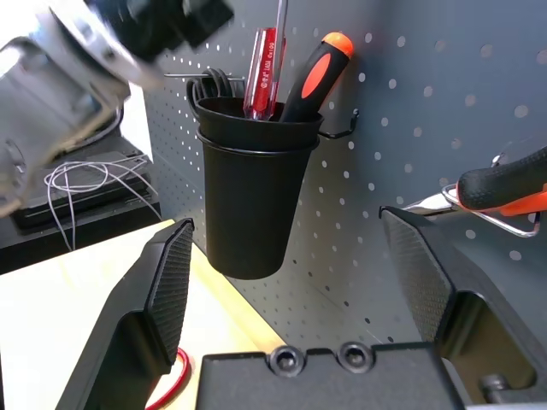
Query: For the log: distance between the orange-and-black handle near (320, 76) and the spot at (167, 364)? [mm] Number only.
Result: 171
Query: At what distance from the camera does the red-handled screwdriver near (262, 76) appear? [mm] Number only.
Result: 206
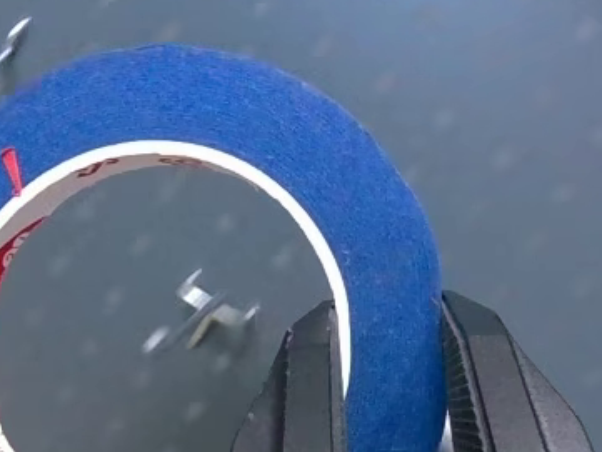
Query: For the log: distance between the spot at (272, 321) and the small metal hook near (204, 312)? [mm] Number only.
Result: 30
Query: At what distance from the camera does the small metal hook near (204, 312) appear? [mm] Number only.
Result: 282
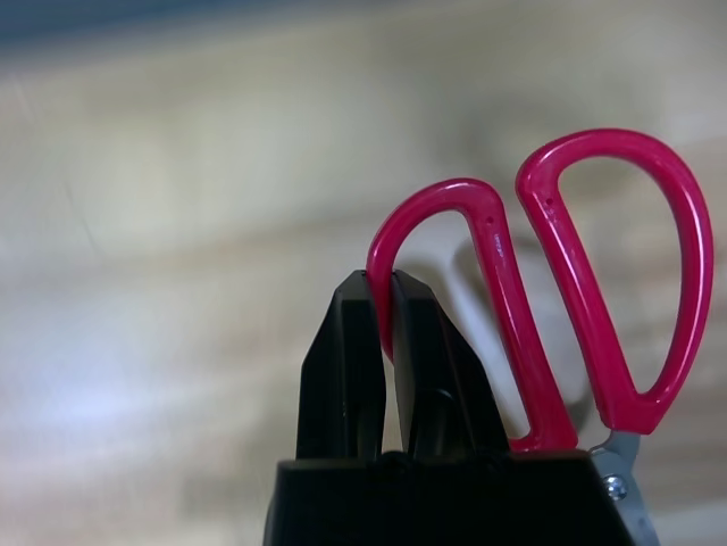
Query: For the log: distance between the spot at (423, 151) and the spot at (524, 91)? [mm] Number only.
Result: 53
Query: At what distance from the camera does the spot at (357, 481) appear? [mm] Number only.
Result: 60
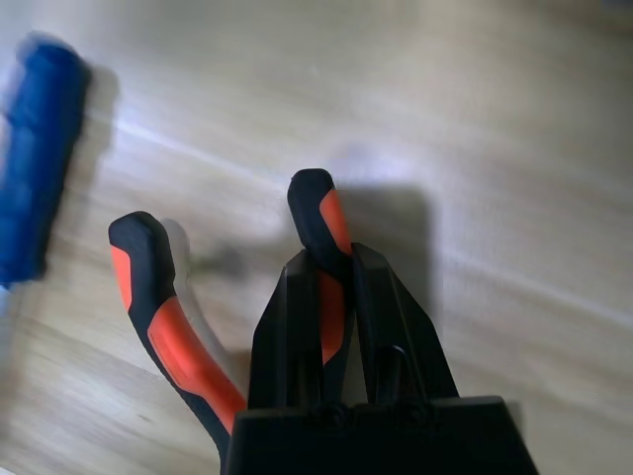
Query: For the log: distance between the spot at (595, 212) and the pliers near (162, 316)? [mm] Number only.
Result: 160
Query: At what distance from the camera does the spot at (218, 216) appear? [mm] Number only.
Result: 157
